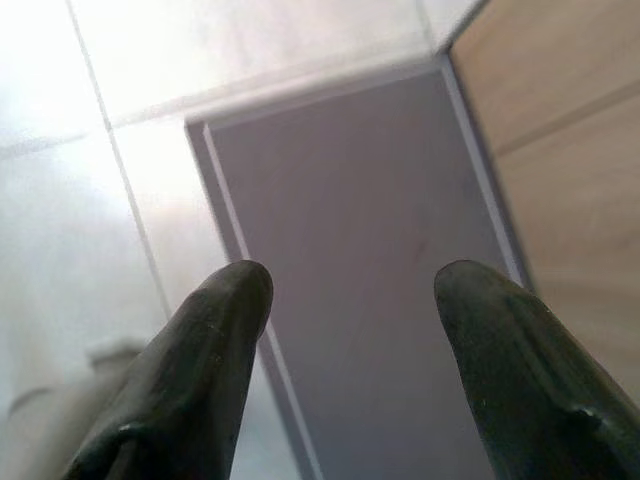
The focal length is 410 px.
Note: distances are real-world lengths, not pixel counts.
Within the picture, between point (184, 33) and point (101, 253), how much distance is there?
0.356 meters

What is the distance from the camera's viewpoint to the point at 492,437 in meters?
0.072

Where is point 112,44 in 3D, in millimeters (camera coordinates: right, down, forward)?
(-315, -289, 611)

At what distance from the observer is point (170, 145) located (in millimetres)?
611

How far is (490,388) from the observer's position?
72mm

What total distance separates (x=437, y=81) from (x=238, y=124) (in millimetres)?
325

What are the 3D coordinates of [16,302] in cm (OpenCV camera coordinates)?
(-43.5, 9.6, 57.9)

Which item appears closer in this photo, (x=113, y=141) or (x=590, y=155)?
(x=590, y=155)

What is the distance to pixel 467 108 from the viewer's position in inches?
24.62

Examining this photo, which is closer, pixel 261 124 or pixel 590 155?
pixel 590 155

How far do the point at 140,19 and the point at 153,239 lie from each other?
33.7 cm

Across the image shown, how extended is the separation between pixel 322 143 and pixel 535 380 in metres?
0.596

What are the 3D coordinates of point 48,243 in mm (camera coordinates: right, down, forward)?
(-395, 12, 587)

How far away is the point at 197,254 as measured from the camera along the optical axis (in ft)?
1.981

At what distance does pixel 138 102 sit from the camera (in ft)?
2.005

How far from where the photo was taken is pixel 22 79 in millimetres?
598

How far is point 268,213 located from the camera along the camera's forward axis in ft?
2.029

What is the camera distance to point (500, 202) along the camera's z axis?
24.24 inches

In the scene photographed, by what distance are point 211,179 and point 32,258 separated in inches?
11.03

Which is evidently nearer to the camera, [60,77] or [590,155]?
[590,155]

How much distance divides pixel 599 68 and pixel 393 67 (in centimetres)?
33.4
